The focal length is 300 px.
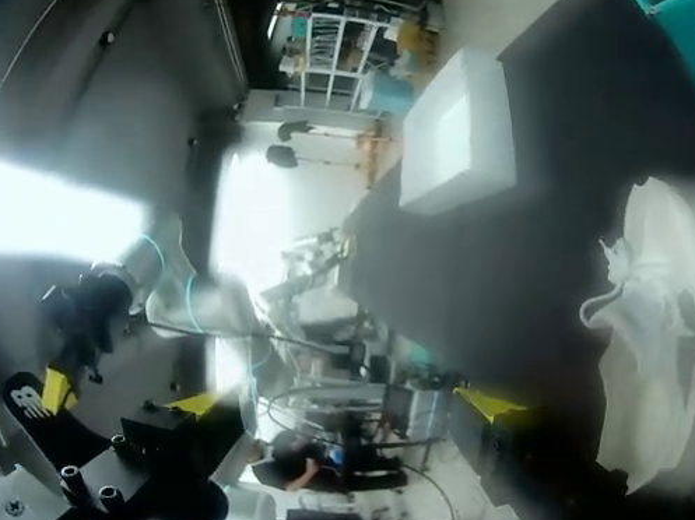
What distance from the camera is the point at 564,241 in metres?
0.330

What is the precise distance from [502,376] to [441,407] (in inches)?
64.76

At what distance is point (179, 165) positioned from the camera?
140.21 inches

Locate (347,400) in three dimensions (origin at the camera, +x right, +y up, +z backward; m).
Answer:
(-0.001, -1.042, -2.022)

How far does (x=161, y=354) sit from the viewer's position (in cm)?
323.1

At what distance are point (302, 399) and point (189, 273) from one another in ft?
5.927

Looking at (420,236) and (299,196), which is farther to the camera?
(299,196)

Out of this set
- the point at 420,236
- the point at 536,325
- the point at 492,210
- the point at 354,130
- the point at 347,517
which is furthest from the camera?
the point at 354,130

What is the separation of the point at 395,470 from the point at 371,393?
1043 millimetres

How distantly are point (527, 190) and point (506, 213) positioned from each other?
6.8 centimetres

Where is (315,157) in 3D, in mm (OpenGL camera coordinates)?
(-522, 1683, -4604)

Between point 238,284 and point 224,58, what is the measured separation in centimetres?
478.6

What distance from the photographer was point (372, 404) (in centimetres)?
197.4

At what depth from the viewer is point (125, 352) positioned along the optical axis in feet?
8.023

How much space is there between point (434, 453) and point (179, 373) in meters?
3.672

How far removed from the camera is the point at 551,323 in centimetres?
33.8

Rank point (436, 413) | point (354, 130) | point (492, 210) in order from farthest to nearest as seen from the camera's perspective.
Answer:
point (354, 130) → point (436, 413) → point (492, 210)

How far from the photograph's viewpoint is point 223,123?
4372 millimetres

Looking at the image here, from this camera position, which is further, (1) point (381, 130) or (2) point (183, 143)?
(1) point (381, 130)

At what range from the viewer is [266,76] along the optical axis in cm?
447.5

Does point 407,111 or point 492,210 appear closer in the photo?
point 492,210

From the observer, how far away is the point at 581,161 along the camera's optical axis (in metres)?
0.293

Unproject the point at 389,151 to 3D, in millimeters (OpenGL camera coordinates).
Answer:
(636, 1675, -4304)
